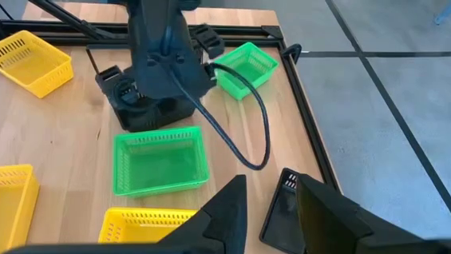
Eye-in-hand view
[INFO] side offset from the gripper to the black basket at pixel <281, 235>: 5 cm right
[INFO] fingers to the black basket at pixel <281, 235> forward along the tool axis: 32 cm
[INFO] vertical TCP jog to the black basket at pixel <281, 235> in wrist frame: 30 cm down
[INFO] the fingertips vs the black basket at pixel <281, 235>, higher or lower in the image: higher
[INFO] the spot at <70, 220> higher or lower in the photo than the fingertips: lower
